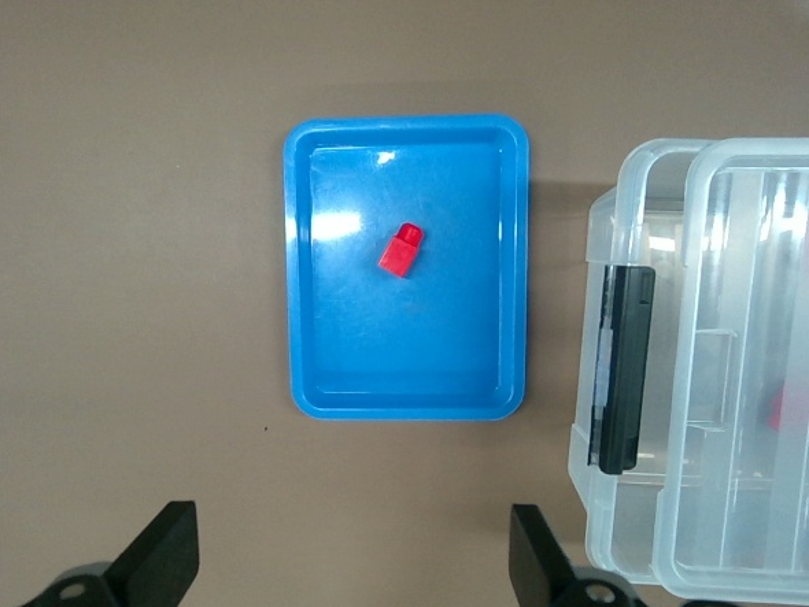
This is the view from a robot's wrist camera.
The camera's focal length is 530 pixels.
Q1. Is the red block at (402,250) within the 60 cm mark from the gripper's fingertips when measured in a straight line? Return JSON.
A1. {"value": true}

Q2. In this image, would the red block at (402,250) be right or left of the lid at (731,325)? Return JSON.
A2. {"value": "left"}

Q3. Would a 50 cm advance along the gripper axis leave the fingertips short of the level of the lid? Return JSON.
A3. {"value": false}

